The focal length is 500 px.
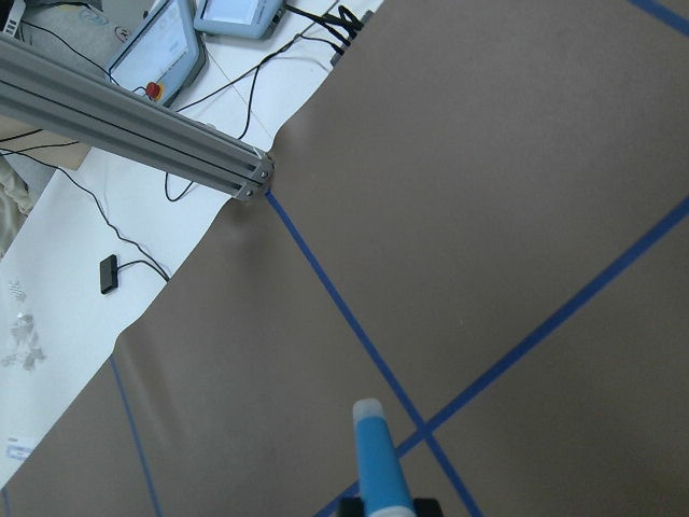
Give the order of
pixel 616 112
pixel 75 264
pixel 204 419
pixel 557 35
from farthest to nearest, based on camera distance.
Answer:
pixel 75 264
pixel 204 419
pixel 557 35
pixel 616 112

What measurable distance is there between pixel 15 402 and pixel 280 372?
929 millimetres

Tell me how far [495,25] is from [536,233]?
0.731ft

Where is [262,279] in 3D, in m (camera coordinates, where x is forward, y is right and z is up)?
(0.637, -0.106, -0.029)

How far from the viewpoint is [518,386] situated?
0.434 meters

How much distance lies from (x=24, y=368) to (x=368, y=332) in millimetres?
1030

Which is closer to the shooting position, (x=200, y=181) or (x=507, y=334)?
(x=507, y=334)

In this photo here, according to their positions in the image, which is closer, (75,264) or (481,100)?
(481,100)

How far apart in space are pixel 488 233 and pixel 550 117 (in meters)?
0.119

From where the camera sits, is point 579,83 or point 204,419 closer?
point 579,83

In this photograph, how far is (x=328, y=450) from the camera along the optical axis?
0.535 meters

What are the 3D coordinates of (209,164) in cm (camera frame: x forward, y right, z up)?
(59.7, -16.2, 11.1)

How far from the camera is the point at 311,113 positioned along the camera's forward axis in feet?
2.077

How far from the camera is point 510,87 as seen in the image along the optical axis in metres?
0.485

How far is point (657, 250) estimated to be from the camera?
1.282ft

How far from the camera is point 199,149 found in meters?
0.574

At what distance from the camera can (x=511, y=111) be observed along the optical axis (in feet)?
1.576

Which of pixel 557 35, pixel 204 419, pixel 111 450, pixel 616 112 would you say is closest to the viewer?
pixel 616 112

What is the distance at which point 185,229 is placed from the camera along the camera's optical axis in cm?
91.6

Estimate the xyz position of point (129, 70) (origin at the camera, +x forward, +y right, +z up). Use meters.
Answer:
(1.060, -0.459, 0.398)

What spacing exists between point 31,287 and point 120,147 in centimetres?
91.3

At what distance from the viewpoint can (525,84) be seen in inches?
18.74

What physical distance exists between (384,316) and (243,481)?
275 mm
